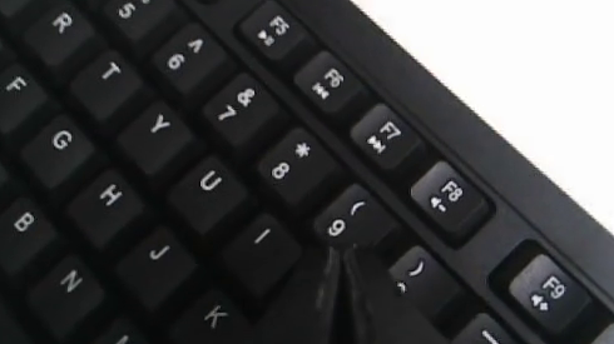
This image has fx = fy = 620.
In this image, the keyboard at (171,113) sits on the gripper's left.
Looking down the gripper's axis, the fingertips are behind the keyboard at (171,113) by 4.1 centimetres.
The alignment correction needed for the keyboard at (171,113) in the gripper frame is 4.0 centimetres left and 3.0 centimetres up.
